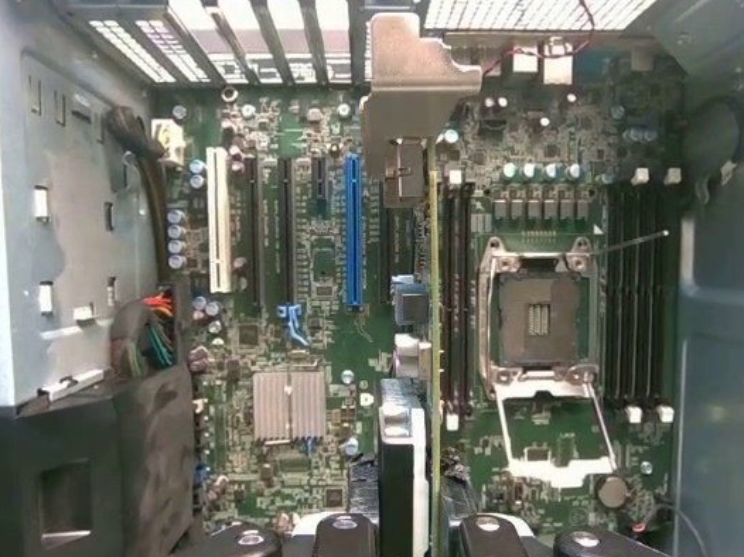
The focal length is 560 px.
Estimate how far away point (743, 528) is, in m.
0.296
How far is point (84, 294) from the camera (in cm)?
25.6
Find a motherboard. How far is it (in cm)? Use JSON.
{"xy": [290, 250], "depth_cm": 34.3}
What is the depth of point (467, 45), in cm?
32.0
